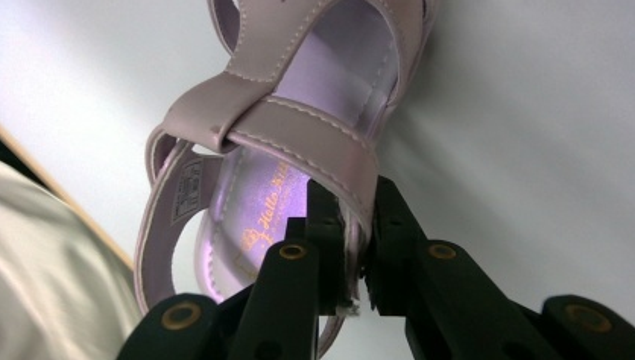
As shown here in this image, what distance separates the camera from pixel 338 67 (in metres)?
0.121

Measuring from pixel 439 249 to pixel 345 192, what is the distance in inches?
0.96

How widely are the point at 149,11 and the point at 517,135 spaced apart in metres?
0.169

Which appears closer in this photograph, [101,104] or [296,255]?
[296,255]

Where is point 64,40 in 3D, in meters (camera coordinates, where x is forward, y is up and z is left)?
(0.158, 0.068, 0.122)

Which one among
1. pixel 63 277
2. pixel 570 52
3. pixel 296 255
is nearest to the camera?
pixel 296 255

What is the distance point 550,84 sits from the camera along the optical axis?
0.416ft

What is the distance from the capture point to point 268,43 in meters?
0.080

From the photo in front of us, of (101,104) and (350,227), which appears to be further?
(101,104)

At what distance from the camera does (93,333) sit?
251 millimetres

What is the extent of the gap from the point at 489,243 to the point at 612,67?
0.080m

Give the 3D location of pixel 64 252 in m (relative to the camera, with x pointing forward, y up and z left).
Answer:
(0.247, -0.055, 0.191)

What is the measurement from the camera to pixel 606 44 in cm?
12.2

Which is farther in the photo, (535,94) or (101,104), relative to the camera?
(101,104)

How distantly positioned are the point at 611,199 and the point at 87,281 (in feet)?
1.051

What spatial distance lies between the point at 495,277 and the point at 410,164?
0.060 metres

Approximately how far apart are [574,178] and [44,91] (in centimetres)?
24.5

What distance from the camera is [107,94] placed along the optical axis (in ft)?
0.518

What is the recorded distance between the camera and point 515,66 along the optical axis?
0.420 feet

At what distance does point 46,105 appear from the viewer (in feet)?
0.542

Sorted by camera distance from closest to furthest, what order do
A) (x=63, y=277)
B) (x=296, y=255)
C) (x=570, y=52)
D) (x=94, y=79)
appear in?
(x=296, y=255) → (x=570, y=52) → (x=94, y=79) → (x=63, y=277)

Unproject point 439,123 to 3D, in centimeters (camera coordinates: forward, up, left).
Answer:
(13.5, 2.3, -5.0)

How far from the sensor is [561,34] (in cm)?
12.4
